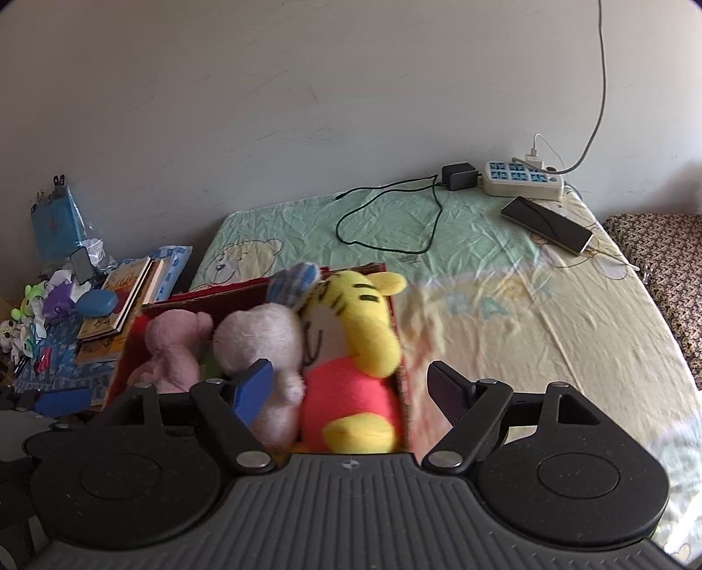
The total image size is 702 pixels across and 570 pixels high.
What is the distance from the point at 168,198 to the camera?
67.1 cm

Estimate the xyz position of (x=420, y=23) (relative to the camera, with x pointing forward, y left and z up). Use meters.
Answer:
(0.435, -0.121, 0.466)

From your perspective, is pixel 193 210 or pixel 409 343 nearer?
pixel 409 343

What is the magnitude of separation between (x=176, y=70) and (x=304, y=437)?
0.667 m

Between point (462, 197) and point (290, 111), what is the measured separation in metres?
0.369

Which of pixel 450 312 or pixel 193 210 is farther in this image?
pixel 193 210

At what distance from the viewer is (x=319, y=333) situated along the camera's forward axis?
0.838ft

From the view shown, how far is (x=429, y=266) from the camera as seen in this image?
47.7cm

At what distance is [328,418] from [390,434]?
0.047 m

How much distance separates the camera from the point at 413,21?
0.434 metres

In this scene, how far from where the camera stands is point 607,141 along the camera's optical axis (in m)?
0.558

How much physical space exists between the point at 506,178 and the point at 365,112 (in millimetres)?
298

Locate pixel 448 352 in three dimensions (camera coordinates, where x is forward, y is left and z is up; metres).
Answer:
(0.371, -0.112, -0.080)

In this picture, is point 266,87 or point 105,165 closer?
point 266,87

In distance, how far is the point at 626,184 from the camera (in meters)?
0.627

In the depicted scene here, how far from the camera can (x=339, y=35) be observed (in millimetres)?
457

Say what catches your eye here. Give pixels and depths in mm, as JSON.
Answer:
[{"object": "bed sheet", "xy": [548, 333], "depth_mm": 356}]

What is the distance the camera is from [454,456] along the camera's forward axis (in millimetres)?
58
